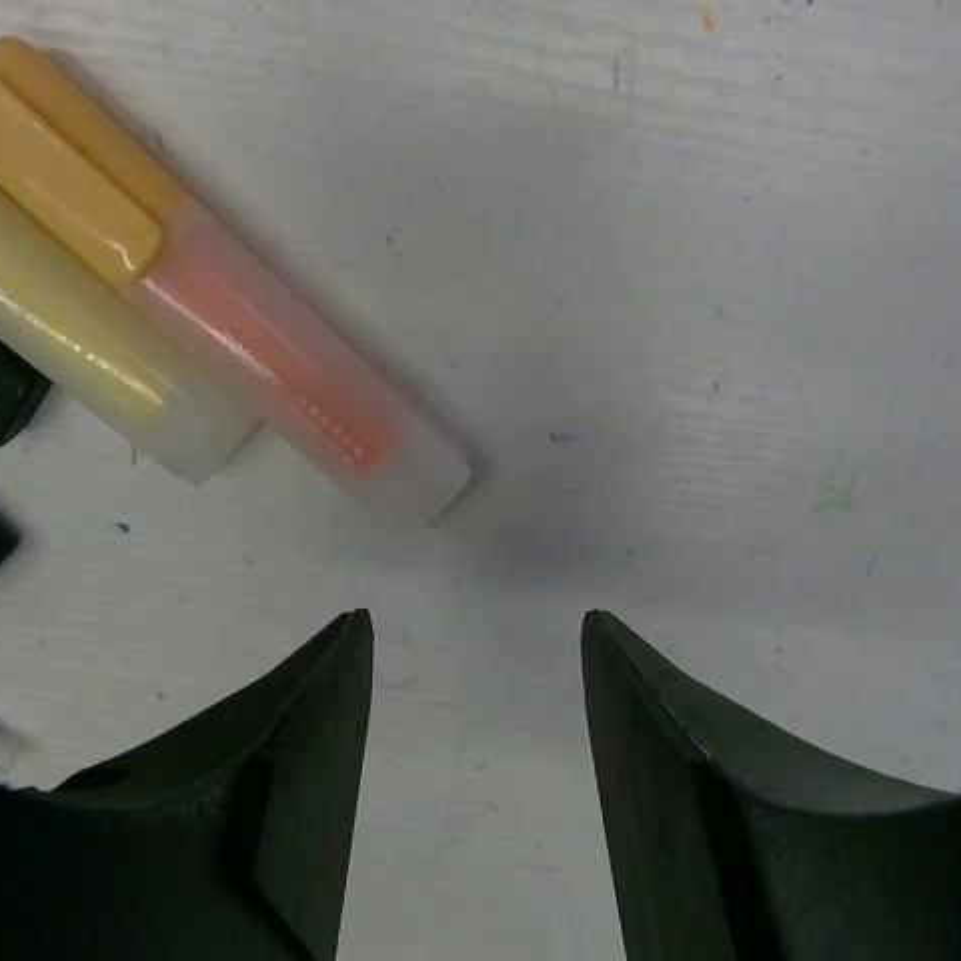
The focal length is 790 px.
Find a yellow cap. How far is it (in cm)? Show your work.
Location: (15, 115)
Edges: (23, 204), (105, 114)
Apparent size = √((105 - 23)² + (204 - 114)²) = 122 px
Real size ≈ 2.2 cm
Depth = focal length · real size / apparent size = 790 · 2.2 / 122 = 14.2 cm
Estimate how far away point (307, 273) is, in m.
0.159
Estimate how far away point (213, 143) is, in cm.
15.0
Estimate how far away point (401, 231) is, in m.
0.155
